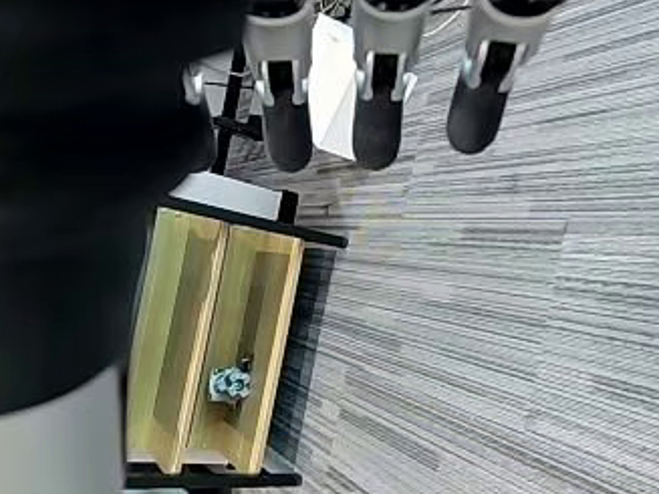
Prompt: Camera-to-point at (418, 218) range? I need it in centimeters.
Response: 109.8

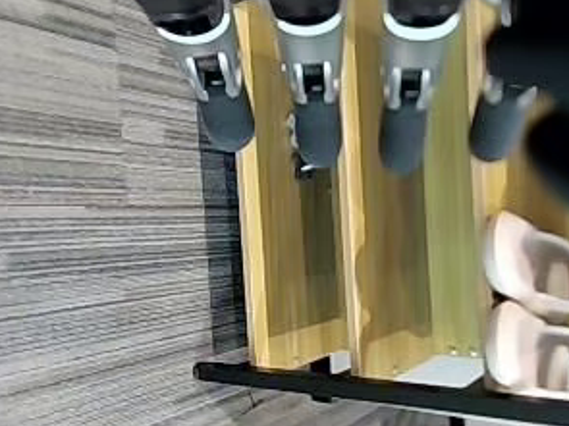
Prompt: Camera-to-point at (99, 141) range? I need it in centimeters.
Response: 78.7

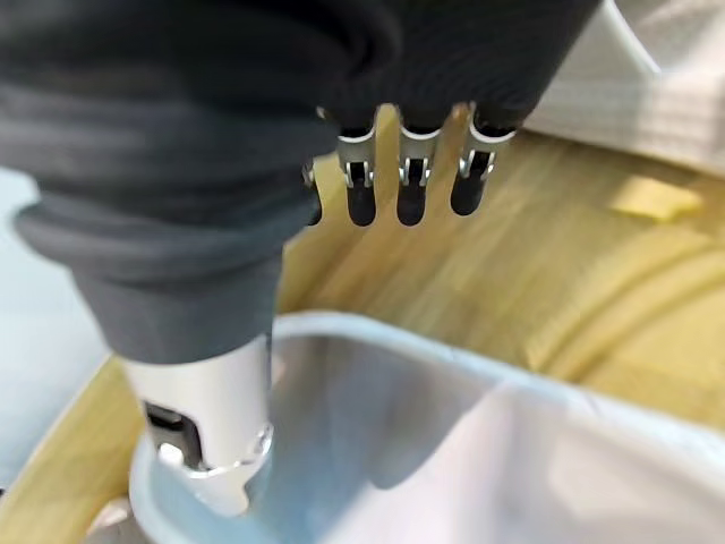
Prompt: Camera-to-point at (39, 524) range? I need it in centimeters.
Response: 17.4

